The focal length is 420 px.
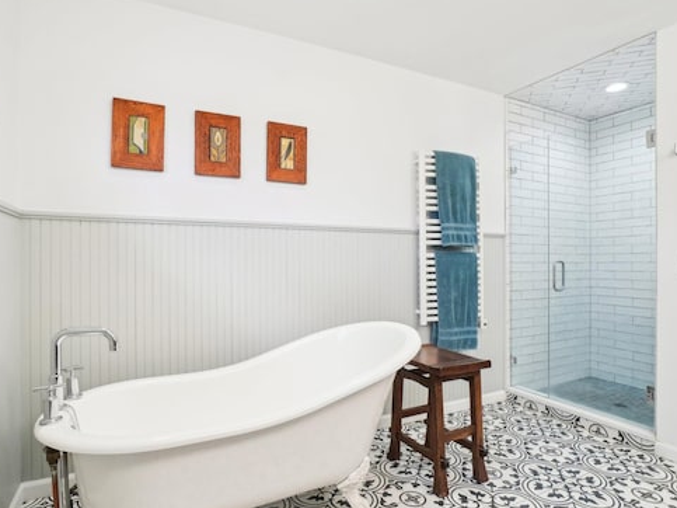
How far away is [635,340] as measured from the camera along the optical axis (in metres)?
3.45

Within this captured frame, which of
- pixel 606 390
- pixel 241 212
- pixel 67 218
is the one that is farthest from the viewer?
pixel 606 390

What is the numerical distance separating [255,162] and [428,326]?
1.62 meters

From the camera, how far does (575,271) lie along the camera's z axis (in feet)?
11.9

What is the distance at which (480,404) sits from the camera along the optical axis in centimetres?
216

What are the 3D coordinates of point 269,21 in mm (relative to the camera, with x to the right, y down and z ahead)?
(-387, -1308, 2384)

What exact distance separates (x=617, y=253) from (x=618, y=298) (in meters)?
0.38

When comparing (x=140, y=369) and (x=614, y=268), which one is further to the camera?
(x=614, y=268)

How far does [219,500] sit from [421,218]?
81.1 inches

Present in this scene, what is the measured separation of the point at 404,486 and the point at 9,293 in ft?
6.51

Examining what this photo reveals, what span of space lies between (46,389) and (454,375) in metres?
1.71

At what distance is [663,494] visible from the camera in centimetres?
199

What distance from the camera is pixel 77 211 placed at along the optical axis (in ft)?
6.69

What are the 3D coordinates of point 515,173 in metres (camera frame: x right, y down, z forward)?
(1.41, -0.64, 3.37)

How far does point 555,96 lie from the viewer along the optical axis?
3.31 m

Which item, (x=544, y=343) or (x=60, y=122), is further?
(x=544, y=343)

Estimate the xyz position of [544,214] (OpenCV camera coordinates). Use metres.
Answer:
(1.71, -0.33, 3.49)

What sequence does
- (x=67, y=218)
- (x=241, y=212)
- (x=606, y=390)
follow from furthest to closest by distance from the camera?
1. (x=606, y=390)
2. (x=241, y=212)
3. (x=67, y=218)

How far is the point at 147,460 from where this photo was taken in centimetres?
131

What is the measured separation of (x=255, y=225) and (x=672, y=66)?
98.3 inches

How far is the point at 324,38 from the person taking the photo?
2.56m

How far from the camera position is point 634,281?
11.3 ft

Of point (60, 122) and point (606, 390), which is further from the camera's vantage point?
point (606, 390)
